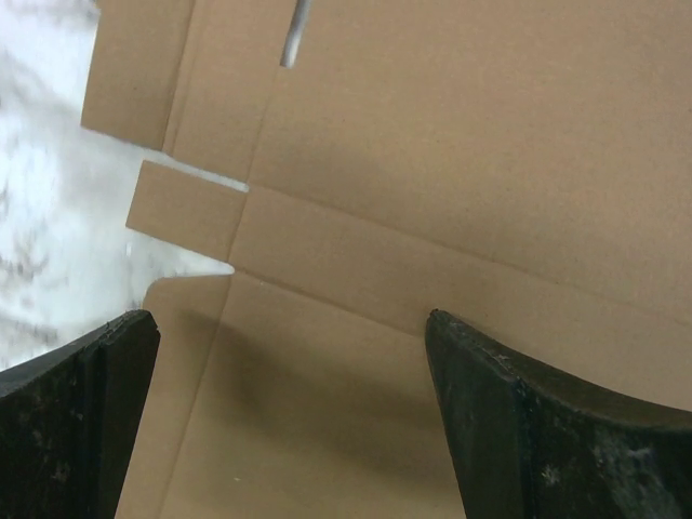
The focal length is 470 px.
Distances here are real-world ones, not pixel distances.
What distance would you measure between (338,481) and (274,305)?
66mm

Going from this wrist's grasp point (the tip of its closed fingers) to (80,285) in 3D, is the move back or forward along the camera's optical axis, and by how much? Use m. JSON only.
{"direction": "forward", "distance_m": 0.025}

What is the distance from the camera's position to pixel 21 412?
2.95 inches

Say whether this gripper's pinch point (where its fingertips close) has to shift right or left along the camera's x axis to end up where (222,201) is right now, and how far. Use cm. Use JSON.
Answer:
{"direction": "left", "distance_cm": 2.5}

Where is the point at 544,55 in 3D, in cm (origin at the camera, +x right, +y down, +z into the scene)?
(5.8, -6.0, 14.3)

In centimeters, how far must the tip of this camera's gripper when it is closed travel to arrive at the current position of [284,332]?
1.6

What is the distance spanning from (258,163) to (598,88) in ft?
0.345

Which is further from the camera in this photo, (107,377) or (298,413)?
(298,413)

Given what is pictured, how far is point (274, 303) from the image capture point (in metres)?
0.162

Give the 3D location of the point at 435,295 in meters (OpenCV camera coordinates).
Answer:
(0.028, 0.012, 0.153)

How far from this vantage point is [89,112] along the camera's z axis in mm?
166

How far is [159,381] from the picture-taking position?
0.171 meters

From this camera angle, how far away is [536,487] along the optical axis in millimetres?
81

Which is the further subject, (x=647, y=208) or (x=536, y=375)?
(x=647, y=208)

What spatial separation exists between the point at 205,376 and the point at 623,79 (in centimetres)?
16.4

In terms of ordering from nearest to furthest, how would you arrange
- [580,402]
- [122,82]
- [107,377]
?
[580,402], [107,377], [122,82]

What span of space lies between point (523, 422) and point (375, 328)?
7.5 centimetres

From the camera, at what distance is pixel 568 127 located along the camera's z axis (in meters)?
0.144

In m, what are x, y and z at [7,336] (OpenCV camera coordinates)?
(-0.140, 0.032, 0.181)

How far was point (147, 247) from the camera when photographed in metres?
0.167

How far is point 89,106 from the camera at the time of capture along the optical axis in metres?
0.166

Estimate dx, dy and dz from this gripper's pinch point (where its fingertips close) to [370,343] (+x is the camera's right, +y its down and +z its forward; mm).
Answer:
(26, 8, 10)

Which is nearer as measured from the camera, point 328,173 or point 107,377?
point 107,377

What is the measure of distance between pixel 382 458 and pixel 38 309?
14.5 centimetres

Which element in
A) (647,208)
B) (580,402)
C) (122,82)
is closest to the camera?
(580,402)

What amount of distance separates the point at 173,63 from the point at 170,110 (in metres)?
0.016

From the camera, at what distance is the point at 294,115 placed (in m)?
0.155
